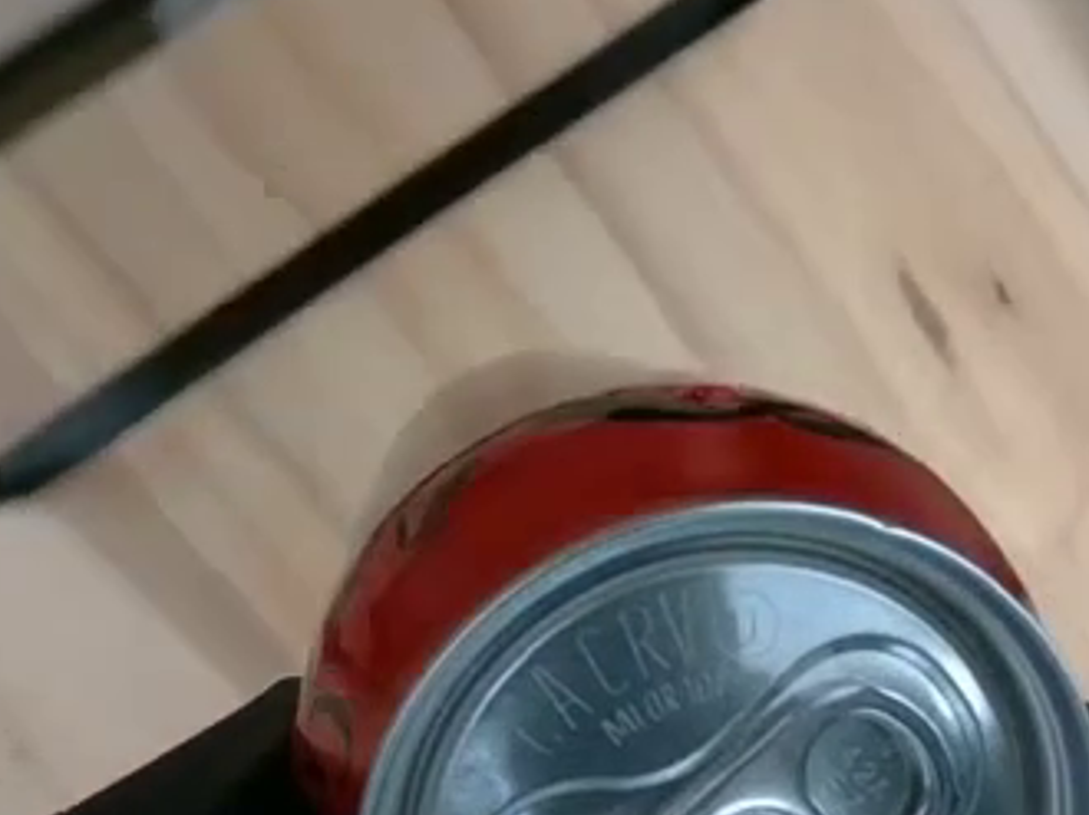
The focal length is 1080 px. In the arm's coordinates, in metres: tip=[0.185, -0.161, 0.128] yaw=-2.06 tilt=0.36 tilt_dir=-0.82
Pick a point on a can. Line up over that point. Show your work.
Can: at (701, 763)
Spot straight below the gripper: (680, 717)
Offset right in the picture ≈ -0.005 m
Offset up in the picture ≈ 0.004 m
Picture right, in the arm's axes = (cos(yaw), sin(yaw)) = (cos(-2.06), sin(-2.06)) = (-0.470, -0.883)
Picture up, in the arm's axes = (-sin(yaw), cos(yaw)) = (0.883, -0.470)
Move = offset right × picture right + offset up × picture up = -0.005 × (-0.470, -0.883) + 0.004 × (0.883, -0.470) = (0.006, 0.003) m
Target = tip + move = (0.185, -0.161) + (0.006, 0.003) = (0.191, -0.158) m
Length of the move = √(0.006² + 0.003²) = 0.007 m
Lined up before moving (within 0.02 m)? 0.007 < 0.02, so yes
